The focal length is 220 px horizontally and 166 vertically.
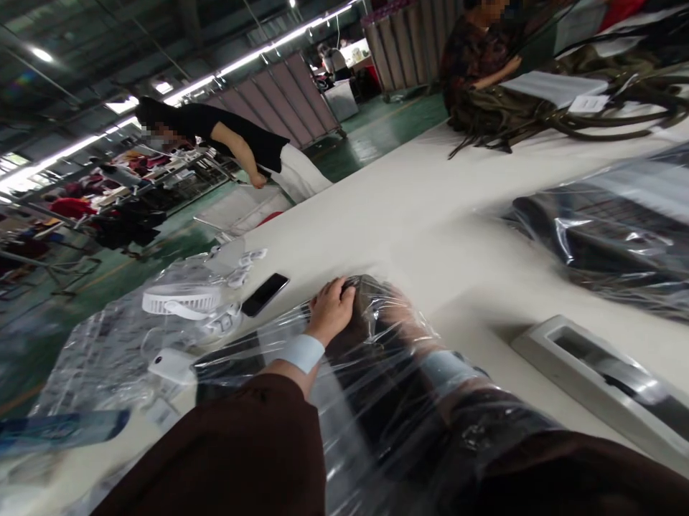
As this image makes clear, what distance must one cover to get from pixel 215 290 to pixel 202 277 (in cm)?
33.4

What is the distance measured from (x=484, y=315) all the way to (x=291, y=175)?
4.105 feet

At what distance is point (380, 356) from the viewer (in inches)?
12.87

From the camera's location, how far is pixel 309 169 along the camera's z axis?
122.2cm

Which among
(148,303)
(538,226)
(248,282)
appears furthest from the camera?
(248,282)

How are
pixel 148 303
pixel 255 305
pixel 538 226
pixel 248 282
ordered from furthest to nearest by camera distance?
pixel 248 282 → pixel 255 305 → pixel 148 303 → pixel 538 226

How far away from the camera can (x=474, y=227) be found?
20.55 inches

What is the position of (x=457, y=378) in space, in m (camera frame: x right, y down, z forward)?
(0.132, 0.187, 0.267)

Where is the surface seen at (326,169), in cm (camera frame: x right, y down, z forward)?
(-31.3, -212.2, 391.5)

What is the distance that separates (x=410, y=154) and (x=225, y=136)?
0.864 meters

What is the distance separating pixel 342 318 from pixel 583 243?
42.6 centimetres

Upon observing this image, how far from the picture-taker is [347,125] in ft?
12.067

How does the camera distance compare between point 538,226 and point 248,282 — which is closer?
point 538,226

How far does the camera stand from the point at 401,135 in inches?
140.27

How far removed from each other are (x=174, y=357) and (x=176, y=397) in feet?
0.377

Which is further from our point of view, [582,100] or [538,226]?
[582,100]

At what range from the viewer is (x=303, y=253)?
730 mm

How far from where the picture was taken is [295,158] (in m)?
1.176

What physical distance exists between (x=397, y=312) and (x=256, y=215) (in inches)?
63.20

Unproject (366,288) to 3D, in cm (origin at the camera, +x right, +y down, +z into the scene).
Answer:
(4.1, 7.3, 41.7)

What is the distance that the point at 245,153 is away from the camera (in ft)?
3.557

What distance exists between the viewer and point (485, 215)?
52.8 centimetres

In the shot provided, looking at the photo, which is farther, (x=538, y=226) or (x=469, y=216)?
(x=469, y=216)
